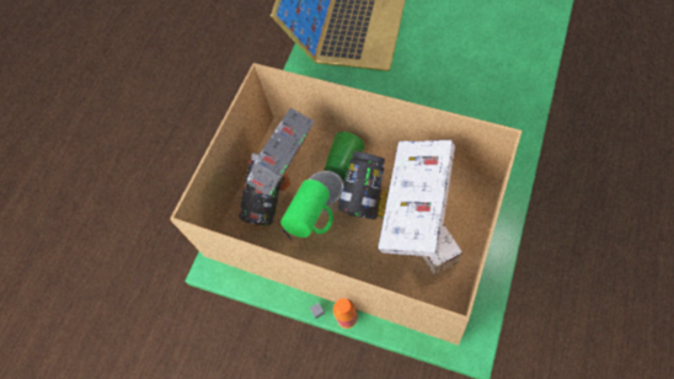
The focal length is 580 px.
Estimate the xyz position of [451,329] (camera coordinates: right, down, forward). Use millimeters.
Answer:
(218, 265, 1105)

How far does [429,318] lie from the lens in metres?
1.09

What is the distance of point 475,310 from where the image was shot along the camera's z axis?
1.23 m

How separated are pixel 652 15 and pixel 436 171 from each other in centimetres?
169.3

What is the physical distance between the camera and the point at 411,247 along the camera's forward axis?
1.12m

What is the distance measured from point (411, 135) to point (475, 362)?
0.51 meters

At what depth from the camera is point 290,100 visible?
1382 millimetres

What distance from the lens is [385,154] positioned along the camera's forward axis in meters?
1.41

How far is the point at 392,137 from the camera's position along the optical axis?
1.36 meters

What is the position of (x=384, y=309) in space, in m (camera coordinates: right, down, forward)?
(0.095, 0.240, 1.165)

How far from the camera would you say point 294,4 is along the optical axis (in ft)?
4.89

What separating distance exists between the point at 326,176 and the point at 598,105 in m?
1.32

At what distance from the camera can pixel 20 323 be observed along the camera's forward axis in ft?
6.64

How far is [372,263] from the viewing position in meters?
1.30

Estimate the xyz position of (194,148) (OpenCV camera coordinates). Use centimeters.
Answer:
(-55.1, -16.0, 226.0)

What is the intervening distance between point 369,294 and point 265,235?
0.35 m
